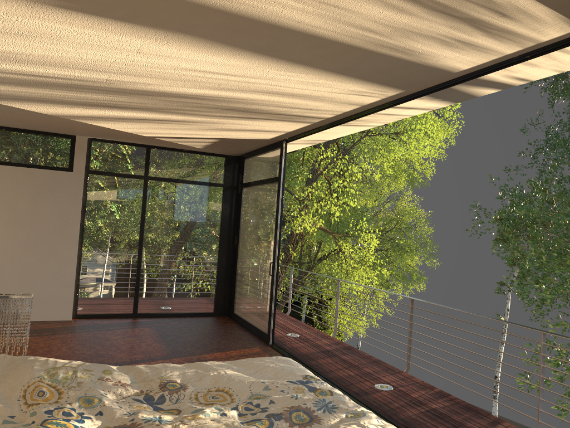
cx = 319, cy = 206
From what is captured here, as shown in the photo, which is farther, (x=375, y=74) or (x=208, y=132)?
(x=208, y=132)

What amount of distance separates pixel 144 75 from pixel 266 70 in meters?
0.65

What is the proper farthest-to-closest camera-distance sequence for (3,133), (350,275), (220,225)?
(350,275) > (220,225) > (3,133)

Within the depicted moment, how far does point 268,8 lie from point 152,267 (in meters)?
5.99

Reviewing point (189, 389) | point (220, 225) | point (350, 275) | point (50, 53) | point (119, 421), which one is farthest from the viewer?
point (350, 275)

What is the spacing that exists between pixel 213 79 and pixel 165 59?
0.47 m

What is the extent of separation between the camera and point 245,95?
10.8ft

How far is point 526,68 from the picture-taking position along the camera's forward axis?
3165mm

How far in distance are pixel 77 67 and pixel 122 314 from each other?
5.31m

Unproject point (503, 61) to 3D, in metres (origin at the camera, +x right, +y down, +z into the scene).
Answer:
(1.08, -0.85, 2.88)

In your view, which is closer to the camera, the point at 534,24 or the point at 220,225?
the point at 534,24

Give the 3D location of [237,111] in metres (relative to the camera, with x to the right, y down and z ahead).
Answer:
(-0.64, -0.75, 3.89)

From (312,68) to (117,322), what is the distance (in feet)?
17.2

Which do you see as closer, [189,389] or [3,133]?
[189,389]

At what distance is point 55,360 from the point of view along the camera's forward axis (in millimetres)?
2425

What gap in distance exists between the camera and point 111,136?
5834 millimetres

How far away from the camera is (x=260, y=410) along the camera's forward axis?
229 centimetres

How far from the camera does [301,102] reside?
3.69 meters

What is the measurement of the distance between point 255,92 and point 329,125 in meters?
1.78

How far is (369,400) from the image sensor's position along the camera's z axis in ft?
13.7

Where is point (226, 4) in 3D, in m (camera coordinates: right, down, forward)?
(-0.33, -0.72, 1.76)

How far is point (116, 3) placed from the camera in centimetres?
168

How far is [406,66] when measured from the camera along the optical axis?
2.83 meters
